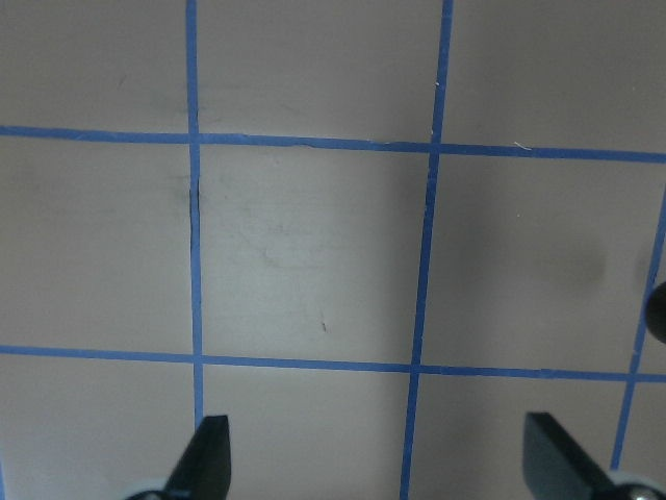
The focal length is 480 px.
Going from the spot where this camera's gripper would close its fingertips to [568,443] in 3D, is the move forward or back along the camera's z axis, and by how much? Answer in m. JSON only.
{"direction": "back", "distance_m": 0.036}

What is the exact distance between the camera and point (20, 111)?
0.48 meters

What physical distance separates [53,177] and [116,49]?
14.5cm

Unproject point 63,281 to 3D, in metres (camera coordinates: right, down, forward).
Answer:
(-0.294, 0.035, 0.516)

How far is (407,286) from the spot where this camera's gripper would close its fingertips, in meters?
0.36

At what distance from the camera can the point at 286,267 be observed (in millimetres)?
509

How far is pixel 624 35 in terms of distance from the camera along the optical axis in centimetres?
45.5

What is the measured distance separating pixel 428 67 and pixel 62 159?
376 mm

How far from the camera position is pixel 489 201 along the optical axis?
0.49 m

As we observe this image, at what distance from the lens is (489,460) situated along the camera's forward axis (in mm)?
557

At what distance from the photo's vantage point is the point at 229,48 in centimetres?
46.2

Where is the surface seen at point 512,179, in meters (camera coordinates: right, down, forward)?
(0.177, -0.070, 0.487)

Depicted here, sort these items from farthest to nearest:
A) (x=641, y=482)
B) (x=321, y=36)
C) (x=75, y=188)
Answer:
(x=641, y=482) > (x=75, y=188) > (x=321, y=36)

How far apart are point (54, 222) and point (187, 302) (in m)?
0.16

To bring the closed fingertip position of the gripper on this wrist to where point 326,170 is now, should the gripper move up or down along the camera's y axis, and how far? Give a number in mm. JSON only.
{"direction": "up", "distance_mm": 138}

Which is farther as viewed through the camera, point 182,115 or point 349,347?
point 349,347

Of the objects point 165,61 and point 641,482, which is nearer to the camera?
point 165,61

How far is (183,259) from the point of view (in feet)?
1.67

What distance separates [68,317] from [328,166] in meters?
0.33

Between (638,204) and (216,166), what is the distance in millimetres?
431

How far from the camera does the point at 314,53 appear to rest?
462 mm

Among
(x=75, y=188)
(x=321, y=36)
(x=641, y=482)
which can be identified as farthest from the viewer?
(x=641, y=482)

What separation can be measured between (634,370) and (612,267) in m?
0.12

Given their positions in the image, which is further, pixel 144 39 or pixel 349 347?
pixel 349 347

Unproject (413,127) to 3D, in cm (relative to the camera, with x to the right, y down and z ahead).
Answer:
(7.5, -12.0, 47.7)

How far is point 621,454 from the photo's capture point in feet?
1.82

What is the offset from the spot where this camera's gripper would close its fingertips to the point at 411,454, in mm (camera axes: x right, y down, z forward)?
(74, 179, 397)
